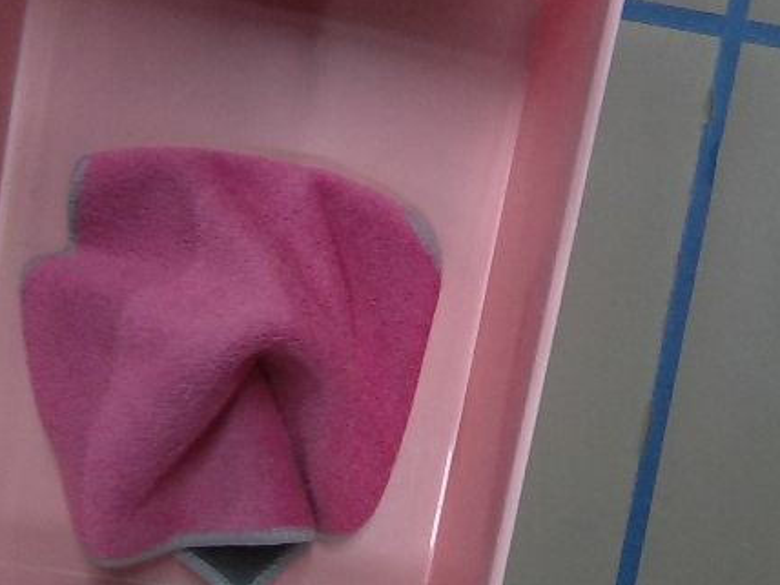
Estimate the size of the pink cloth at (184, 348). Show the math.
Real size ≈ 17.8 cm
Opposite edges: (29, 369), (430, 317)
Size in pixels = √((430 - 29)² + (369 - 317)²) = 404 px
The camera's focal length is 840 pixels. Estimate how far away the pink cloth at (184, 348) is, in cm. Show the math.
Depth = focal length · real size / size in pixels = 840 · 17.8 / 404 = 37.0 cm
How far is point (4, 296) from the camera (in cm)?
38.0
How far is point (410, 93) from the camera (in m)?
0.383
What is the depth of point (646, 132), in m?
0.396
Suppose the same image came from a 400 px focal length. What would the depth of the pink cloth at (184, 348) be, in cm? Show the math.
Depth = focal length · real size / size in pixels = 400 · 17.8 / 404 = 17.6 cm
